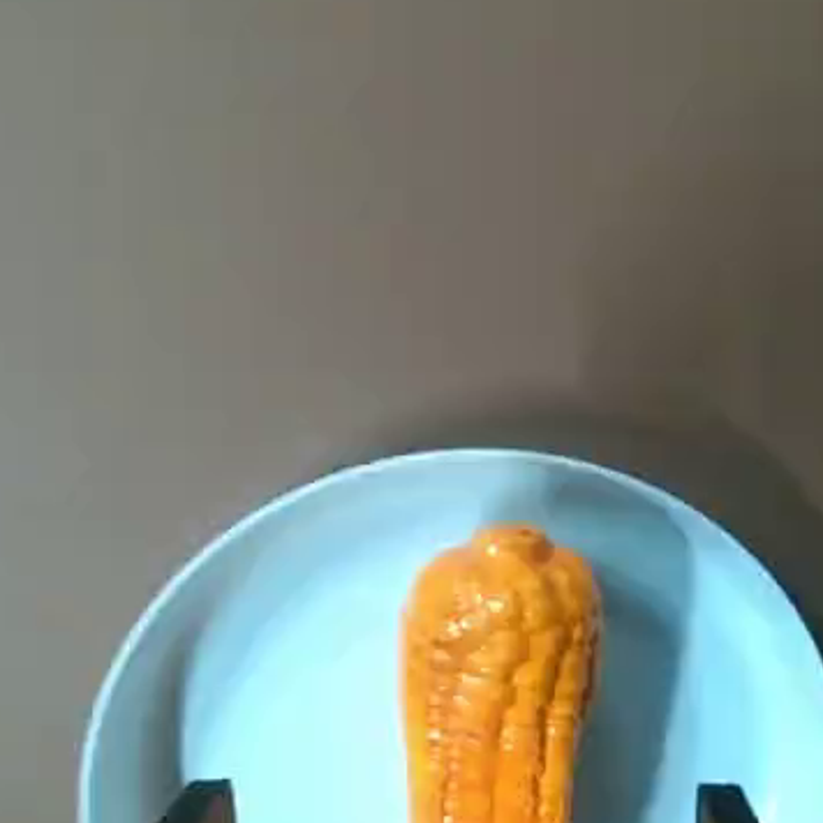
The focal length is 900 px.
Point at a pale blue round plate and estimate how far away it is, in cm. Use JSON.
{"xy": [729, 669], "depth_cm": 22.8}
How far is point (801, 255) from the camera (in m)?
0.213
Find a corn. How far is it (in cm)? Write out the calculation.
Pixel: (502, 713)
Edges: (407, 778), (571, 784)
Apparent span = √((571 − 407)² + (784 − 778)²) = 164 px
True span ≈ 3.7 cm
Depth = focal length × true span / apparent span = 900 × 3.7 / 164 = 20.3 cm
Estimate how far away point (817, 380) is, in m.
0.221
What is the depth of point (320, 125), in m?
0.196
